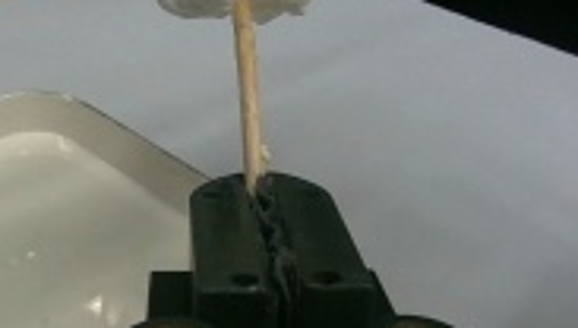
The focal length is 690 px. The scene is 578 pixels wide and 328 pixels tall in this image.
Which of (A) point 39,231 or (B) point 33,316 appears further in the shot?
(A) point 39,231

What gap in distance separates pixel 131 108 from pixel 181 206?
0.09 meters

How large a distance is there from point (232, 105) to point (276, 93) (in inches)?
1.24

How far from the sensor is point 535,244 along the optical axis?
315mm

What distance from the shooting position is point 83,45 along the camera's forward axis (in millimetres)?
398

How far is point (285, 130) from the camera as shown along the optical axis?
35.7cm

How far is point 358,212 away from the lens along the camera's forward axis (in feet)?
1.01

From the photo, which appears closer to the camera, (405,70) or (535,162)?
(535,162)

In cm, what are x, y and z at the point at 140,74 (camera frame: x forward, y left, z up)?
(38.1, 8.4, 5.0)

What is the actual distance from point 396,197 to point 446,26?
23.1 cm

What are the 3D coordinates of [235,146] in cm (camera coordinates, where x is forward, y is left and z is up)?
(33.6, 2.7, 0.8)

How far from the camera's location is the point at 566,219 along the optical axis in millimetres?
337

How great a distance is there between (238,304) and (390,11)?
47.4 centimetres

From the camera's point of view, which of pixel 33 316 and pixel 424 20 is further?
pixel 424 20

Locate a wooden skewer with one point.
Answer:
(247, 89)

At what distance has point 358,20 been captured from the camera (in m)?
0.50

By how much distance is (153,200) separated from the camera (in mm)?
284

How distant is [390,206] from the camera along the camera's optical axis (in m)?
0.32
